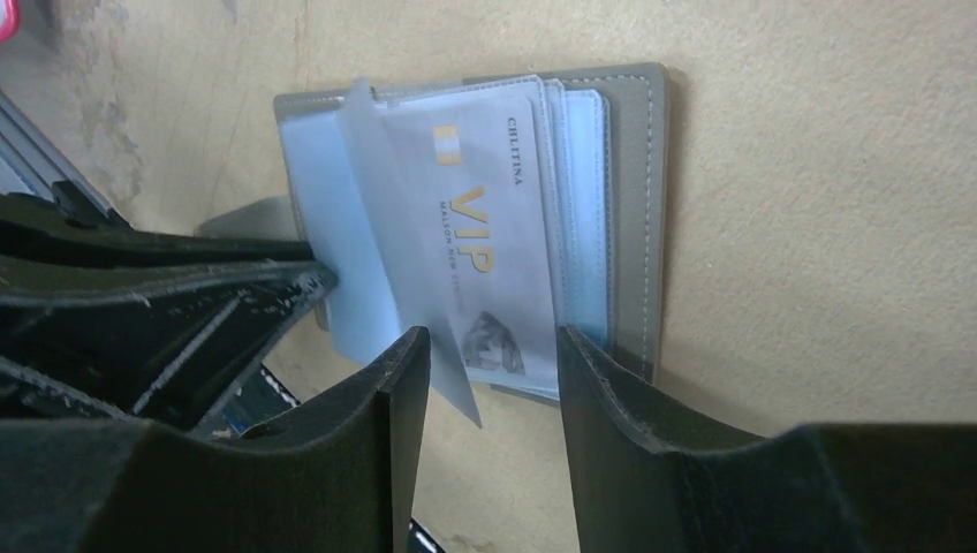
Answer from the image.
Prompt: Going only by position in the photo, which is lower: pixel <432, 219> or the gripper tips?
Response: the gripper tips

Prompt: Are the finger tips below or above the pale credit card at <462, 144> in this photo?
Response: below

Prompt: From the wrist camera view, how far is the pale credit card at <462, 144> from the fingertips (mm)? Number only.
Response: 56

